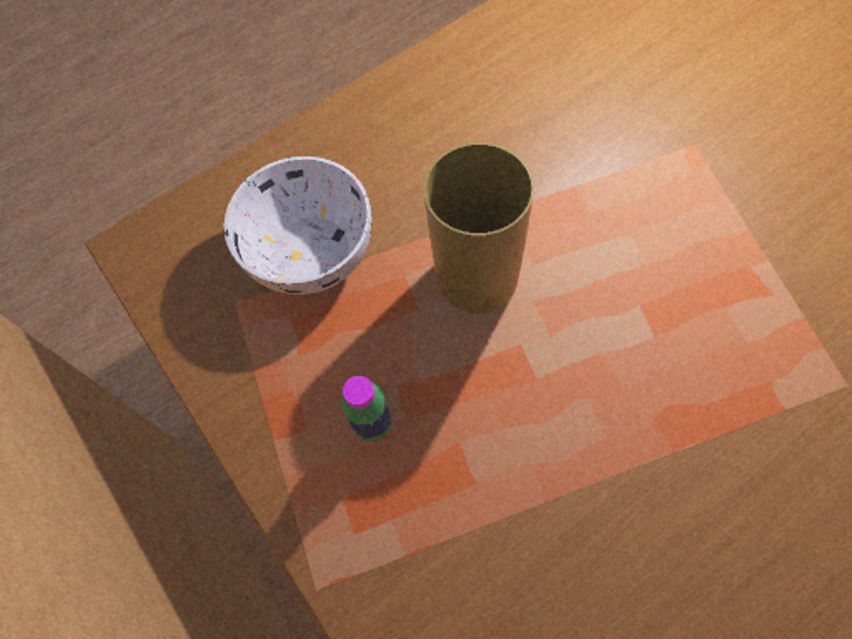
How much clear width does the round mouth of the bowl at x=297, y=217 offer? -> about 16.0cm
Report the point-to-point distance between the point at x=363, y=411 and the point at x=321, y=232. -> about 28.2cm
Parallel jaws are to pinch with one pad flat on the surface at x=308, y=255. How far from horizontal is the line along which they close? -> about 90°
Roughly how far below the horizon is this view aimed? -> about 66°
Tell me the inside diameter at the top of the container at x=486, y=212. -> about 10.3cm
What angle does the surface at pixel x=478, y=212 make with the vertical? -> about 2°
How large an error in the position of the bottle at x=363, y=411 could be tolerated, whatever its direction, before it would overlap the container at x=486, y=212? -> about 14.3cm
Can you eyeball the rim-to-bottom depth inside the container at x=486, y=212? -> about 18.7cm
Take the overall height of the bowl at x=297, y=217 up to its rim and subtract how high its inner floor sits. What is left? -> about 7.7cm
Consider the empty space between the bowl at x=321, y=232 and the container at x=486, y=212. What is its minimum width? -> about 7.2cm
